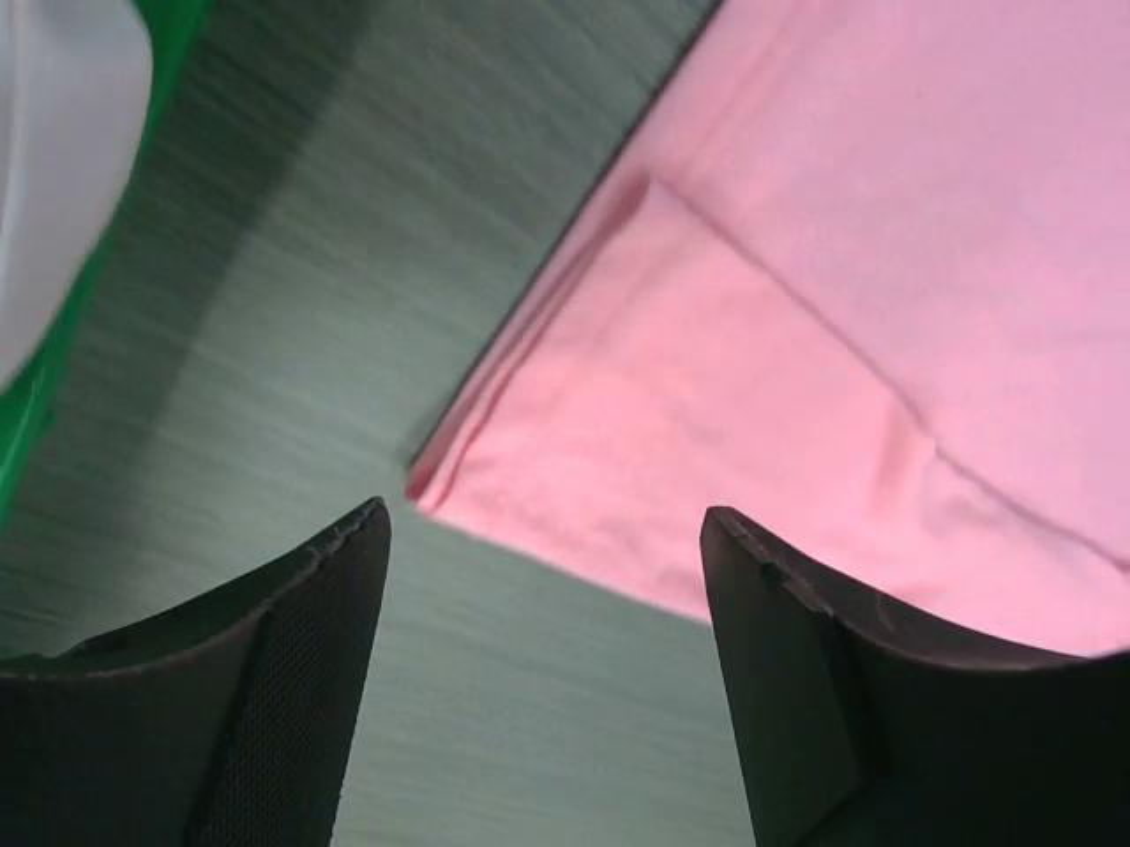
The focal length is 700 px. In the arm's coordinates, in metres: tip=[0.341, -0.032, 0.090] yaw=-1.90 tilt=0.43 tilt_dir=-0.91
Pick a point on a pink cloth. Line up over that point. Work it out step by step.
Pink cloth: pixel (830, 313)
Going straight down, the gripper lands at: (493, 367)
Gap right in the picture ~ 0.113 m
Gap up in the picture ~ 0.008 m
Picture right, in the arm's axes = (cos(yaw), sin(yaw)) = (cos(-1.90), sin(-1.90)) = (-0.323, -0.946)
Picture up, in the arm's axes = (-sin(yaw), cos(yaw)) = (0.946, -0.323)
Move = gap right * picture right + gap up * picture up = 0.113 * (-0.323, -0.946) + 0.008 * (0.946, -0.323) = (-0.029, -0.109) m
Target = tip + move = (0.341, -0.032) + (-0.029, -0.109) = (0.312, -0.141) m
Distance to move = sqrt((-0.029)**2 + (-0.109)**2) = 0.113 m
Lined up already (within 0.02 m)? 0.113 >= 0.02, so no
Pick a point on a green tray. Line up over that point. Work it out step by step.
Green tray: pixel (173, 36)
Going straight down, the gripper lands at: (493, 367)
Gap right in the picture ~ -0.063 m
Gap up in the picture ~ 0.089 m
Picture right, in the arm's axes = (cos(yaw), sin(yaw)) = (cos(-1.90), sin(-1.90)) = (-0.323, -0.946)
Picture up, in the arm's axes = (-sin(yaw), cos(yaw)) = (0.946, -0.323)
Move = gap right * picture right + gap up * picture up = -0.063 * (-0.323, -0.946) + 0.089 * (0.946, -0.323) = (0.105, 0.031) m
Target = tip + move = (0.341, -0.032) + (0.105, 0.031) = (0.446, -0.001) m
Distance to move = sqrt(0.105**2 + 0.031**2) = 0.109 m
Lined up already (within 0.02 m)? 0.109 >= 0.02, so no
